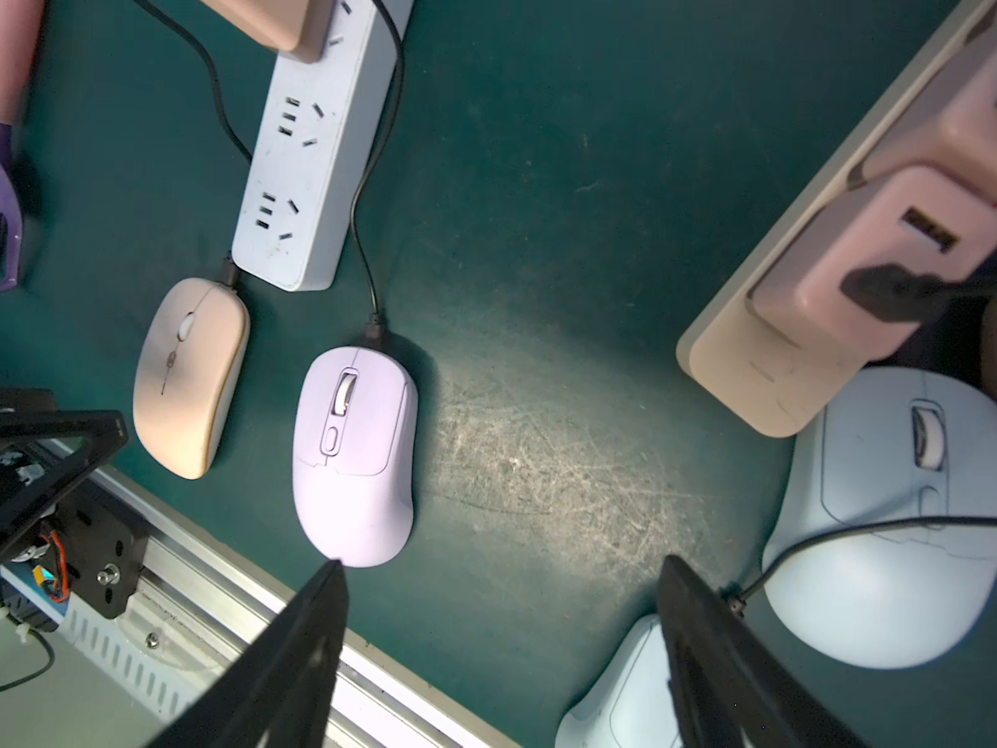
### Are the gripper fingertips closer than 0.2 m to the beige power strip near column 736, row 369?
Yes

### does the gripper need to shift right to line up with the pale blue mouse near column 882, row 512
Yes

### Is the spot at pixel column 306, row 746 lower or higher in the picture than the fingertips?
Lower

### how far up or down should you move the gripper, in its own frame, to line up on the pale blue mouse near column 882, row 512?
Down by 0.020 m

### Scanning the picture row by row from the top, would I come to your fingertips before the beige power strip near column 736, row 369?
No

